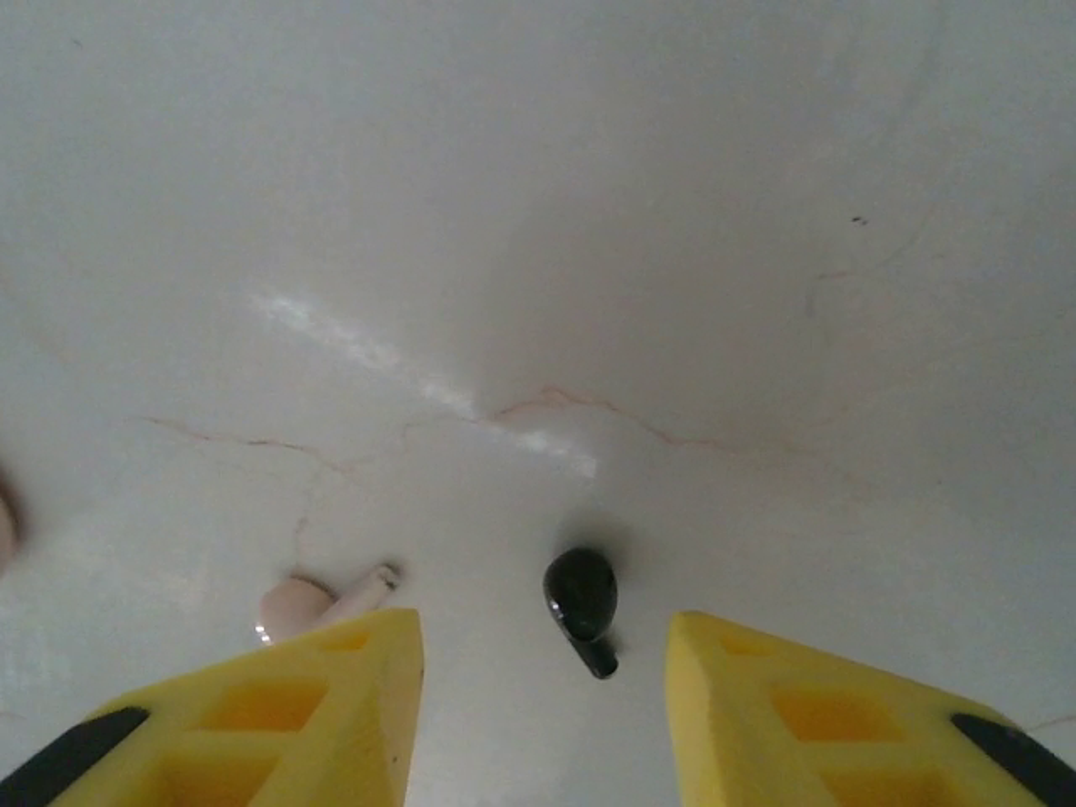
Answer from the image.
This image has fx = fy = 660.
the black earbud - width: 1.1 cm
the black earbud distance from lens: 11.6 cm
